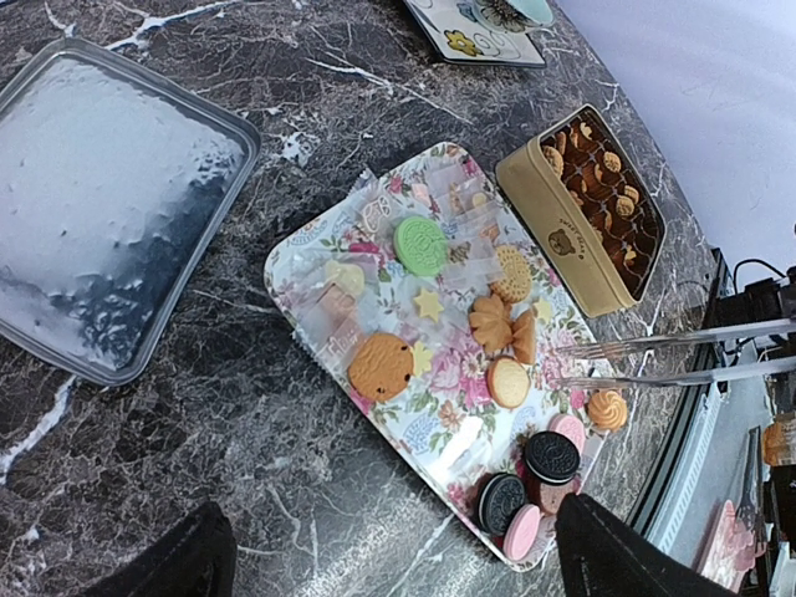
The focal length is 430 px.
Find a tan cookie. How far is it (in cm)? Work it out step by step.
Location: (379, 372)
Edge pixels: (364, 395), (401, 340)
Size in the image = √((401 - 364)² + (395 - 340)²) = 66 px
Actual size ≈ 4.2 cm
Depth = focal length × actual size / size in the image = 430 × 4.2 / 66 = 27.4 cm
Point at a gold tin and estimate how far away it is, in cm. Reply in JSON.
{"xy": [601, 239], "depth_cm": 37.4}
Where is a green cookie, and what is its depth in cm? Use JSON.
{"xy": [421, 243], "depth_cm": 29.7}
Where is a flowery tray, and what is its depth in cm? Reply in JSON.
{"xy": [443, 417], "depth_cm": 27.9}
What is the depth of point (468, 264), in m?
0.30
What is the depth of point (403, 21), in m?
0.39
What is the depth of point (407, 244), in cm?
29.1
